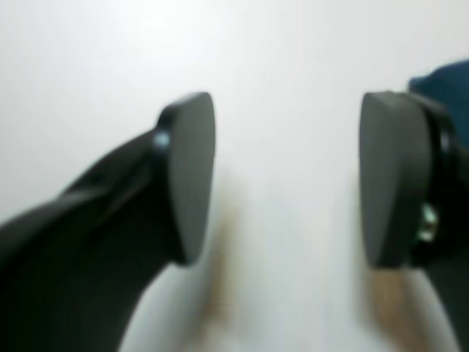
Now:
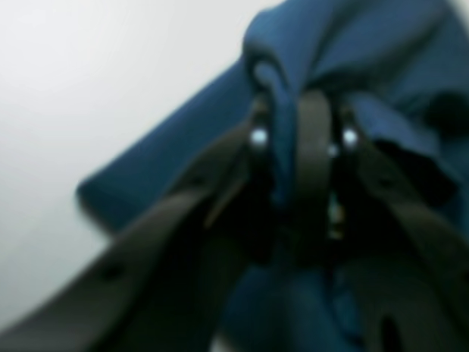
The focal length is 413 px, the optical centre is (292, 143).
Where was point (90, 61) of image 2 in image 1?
[264, 52]
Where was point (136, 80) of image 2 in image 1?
[320, 70]
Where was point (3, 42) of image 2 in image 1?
[163, 40]
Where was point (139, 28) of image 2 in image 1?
out of view
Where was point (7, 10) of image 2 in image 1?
out of view
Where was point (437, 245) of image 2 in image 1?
on the gripper
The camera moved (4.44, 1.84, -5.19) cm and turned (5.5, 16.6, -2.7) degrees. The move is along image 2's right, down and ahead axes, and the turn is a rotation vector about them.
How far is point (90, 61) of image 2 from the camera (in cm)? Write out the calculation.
Match in image 1: (264, 52)
Lens distortion: small
With the camera's turn undone = (264, 52) rotated by (-5.5, -16.6, 2.7) degrees = (143, 85)
Disparity in x = 143 − 90 = 53 px
Pixels from centre = 143 − 292 = -149 px
Depth = (focal length × move right − pixels from centre × move ahead) / disparity = (413 × 4.44 − (-149) × (-5.19)) / 53 = (1833.72 − 773.31) / 53 = 1060.41 / 53 = 20.0 cm
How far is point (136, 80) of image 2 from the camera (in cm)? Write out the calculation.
Match in image 1: (320, 70)
Lens distortion: small
With the camera's turn undone = (320, 70) rotated by (-5.5, -16.6, 2.7) degrees = (202, 108)
Disparity in x = 202 − 136 = 66 px
Pixels from centre = 202 − 292 = -90 px
Depth = (focal length × move right − pixels from centre × move ahead) / disparity = (413 × 4.44 − (-90) × (-5.19)) / 66 = (1833.72 − 467.1) / 66 = 1366.62 / 66 = 20.7 cm
